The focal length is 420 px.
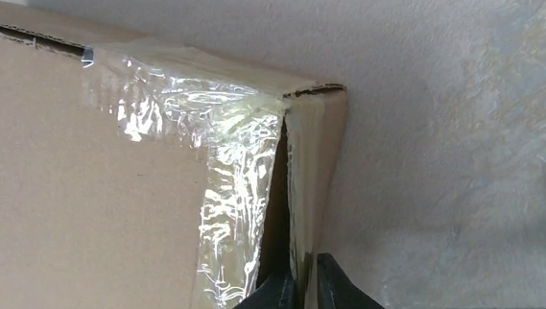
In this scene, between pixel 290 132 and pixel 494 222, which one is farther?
pixel 494 222

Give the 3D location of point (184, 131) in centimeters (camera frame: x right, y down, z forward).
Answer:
(-2.4, -0.6, 11.9)

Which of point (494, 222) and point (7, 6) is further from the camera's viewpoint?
point (7, 6)

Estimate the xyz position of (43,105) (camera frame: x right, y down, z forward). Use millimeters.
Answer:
(-74, -16, 143)

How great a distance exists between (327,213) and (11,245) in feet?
0.399

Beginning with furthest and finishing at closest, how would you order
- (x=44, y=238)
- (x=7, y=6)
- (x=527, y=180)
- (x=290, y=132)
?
1. (x=7, y=6)
2. (x=44, y=238)
3. (x=527, y=180)
4. (x=290, y=132)

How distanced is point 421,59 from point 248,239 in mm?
86

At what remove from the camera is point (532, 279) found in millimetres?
137

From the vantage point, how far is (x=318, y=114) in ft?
0.386

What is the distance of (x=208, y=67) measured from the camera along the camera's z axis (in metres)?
0.121

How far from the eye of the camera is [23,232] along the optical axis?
16.0 cm

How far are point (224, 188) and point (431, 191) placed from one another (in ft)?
0.258

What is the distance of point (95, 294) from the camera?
149mm

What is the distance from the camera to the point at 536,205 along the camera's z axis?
0.132m

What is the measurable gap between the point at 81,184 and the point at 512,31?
148mm

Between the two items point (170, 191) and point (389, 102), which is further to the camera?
point (389, 102)

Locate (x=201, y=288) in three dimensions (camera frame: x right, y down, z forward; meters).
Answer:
(-0.021, 0.040, 0.125)

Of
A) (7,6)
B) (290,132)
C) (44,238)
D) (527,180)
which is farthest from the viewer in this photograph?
(7,6)

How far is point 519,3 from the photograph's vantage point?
4.95 inches

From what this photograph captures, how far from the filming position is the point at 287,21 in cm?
16.3

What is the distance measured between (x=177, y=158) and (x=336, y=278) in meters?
0.056

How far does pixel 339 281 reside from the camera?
101 millimetres

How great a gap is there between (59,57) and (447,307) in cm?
16.1
